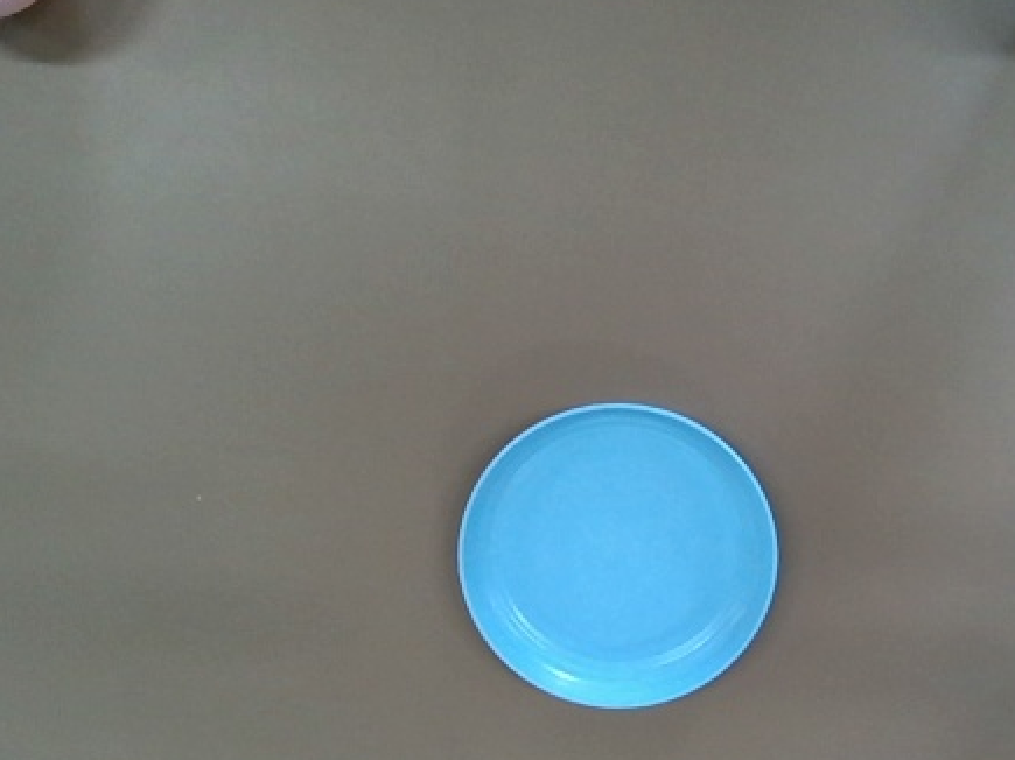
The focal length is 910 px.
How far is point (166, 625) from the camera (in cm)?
60.1
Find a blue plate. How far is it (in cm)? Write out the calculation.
Pixel: (617, 537)
Endpoints: (460, 556), (775, 556)
Size in the image = 775 − 460 = 315 px
Actual size ≈ 19.9 cm
Distance = focal length × actual size ÷ size in the image = 910 × 19.9 ÷ 315 = 57.5 cm
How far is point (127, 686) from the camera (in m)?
0.61
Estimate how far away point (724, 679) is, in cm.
60.4
